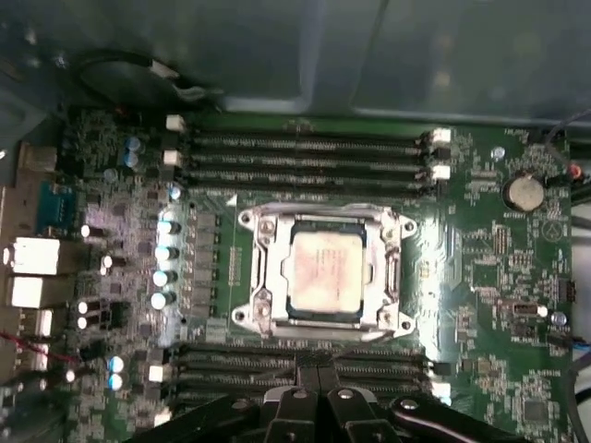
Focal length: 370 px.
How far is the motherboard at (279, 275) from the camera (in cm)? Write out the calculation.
Physical size ≈ 28.4 cm
Opposite edges: (78, 276), (570, 275)
Size in the image = √((570 - 78)² + (276 - 275)²) = 492 px
Distance from the camera = focal length · physical size / size in the image = 370 · 28.4 / 492 = 21.4 cm
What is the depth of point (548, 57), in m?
0.15
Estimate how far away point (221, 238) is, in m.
0.21
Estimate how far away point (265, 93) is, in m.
0.20
